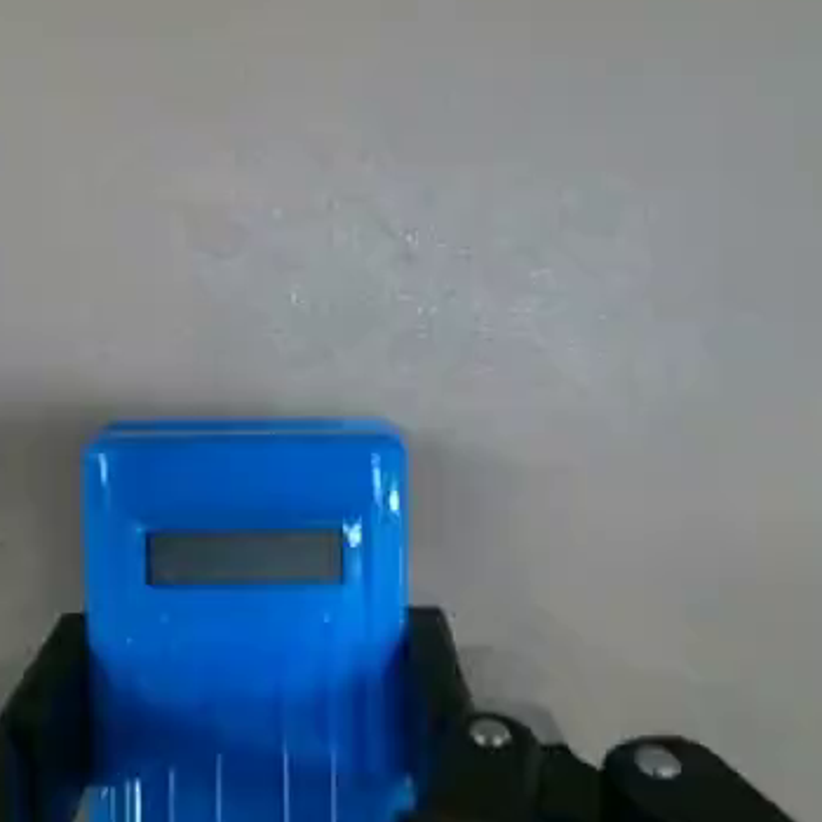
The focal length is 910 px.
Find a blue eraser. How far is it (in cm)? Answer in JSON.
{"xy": [250, 581], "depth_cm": 13.8}
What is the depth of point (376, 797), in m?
0.14
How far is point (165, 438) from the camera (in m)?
0.14
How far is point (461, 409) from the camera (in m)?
0.17
